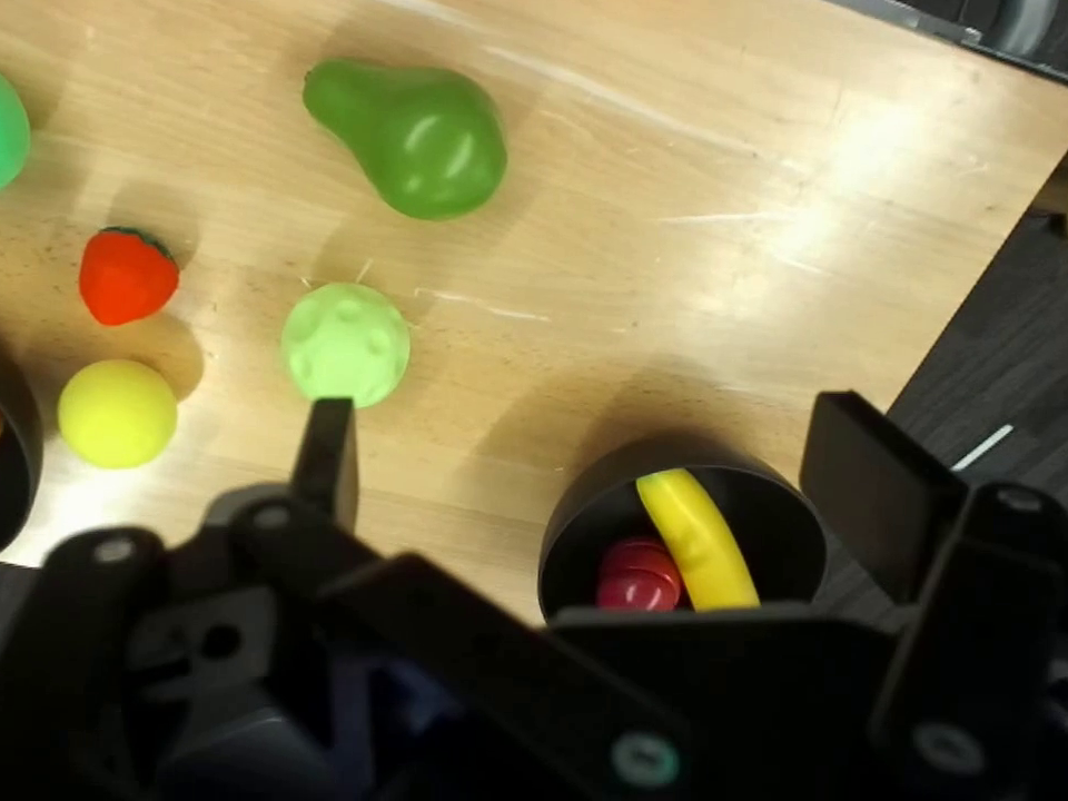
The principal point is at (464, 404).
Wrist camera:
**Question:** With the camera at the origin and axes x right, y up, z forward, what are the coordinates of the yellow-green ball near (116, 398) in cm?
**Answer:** (-17.9, 0.3, 42.3)

